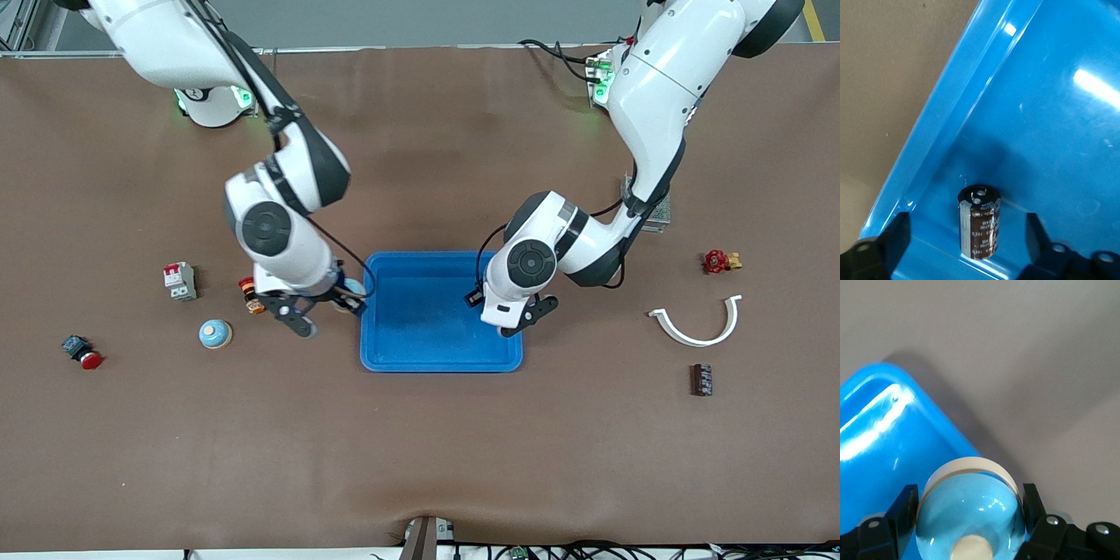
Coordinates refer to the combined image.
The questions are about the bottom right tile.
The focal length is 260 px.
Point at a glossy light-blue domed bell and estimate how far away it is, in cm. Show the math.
Pixel: (969, 506)
Opposite edges: (917, 507), (1022, 507)
Apparent size = 1022 − 917 = 105 px
Physical size ≈ 5.5 cm
Depth = focal length × physical size ÷ apparent size = 260 × 5.5 ÷ 105 = 13.6 cm
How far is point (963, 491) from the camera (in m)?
0.130
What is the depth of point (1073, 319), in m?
0.243
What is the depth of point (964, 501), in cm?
12.7
